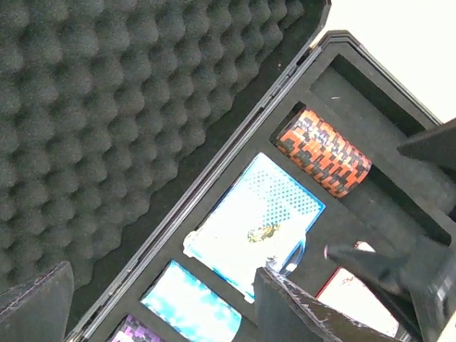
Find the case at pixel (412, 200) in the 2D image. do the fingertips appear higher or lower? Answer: Lower
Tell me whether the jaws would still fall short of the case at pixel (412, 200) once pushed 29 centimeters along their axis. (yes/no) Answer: No
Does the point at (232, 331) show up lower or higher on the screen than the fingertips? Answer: Lower
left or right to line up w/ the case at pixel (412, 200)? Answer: right
